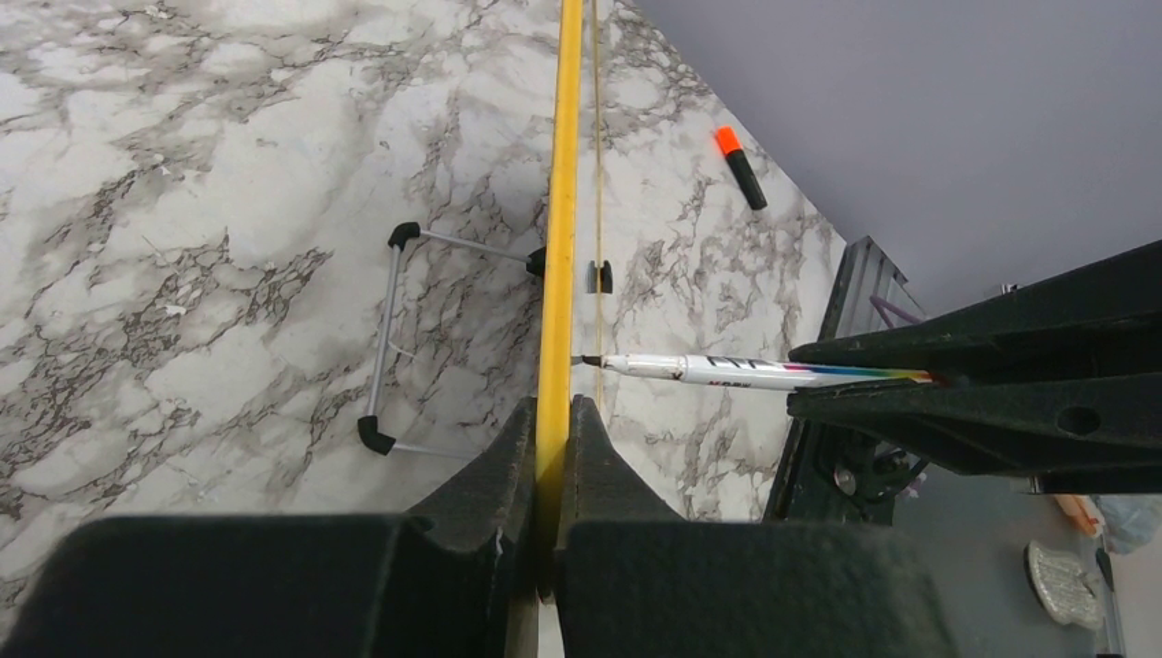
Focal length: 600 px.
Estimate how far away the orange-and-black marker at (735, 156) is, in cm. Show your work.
Real size: about 10.8 cm
Opposite edges: (721, 128), (761, 208)
Apparent size = sqrt((761 - 721)^2 + (208 - 128)^2) = 89 px
Depth = focal length * real size / apparent size = 600 * 10.8 / 89 = 72.8 cm
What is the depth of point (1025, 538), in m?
0.735
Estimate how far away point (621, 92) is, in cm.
63.1
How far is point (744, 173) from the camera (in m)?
0.690
